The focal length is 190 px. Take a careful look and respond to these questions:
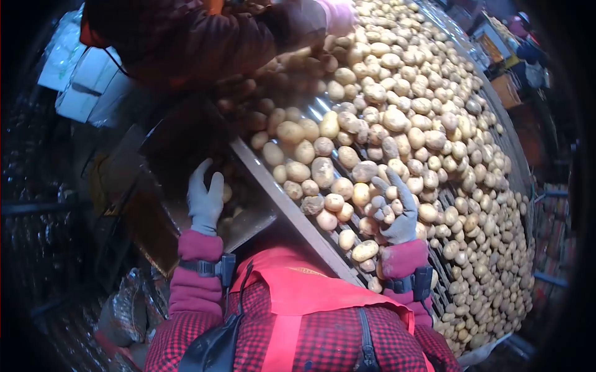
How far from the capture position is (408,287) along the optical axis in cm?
29.4

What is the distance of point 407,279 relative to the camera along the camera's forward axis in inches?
11.81

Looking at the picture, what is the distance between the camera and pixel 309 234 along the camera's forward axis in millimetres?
376

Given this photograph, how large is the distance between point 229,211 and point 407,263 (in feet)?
1.926

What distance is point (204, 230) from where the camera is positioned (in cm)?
32.8

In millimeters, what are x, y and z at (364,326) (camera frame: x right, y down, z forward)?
(74, 144, 150)

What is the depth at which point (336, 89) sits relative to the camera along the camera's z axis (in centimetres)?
41.2

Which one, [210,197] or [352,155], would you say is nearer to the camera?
[210,197]

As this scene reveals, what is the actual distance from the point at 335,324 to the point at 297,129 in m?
0.342

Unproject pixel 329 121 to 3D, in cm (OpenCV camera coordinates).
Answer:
(8.0, -14.9, 40.2)

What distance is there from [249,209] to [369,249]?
37.8 cm

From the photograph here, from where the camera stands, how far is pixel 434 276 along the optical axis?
38.7 cm

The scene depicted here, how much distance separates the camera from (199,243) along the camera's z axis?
31.3 centimetres

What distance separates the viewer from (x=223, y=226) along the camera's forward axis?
64.3 cm

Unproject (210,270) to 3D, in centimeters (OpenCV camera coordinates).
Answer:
(-16.0, 16.0, 32.3)

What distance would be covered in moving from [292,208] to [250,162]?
12.4cm

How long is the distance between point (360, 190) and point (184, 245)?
0.374 m

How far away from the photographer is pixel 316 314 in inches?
6.92

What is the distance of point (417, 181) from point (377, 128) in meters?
0.157

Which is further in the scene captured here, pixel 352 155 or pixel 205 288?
pixel 352 155
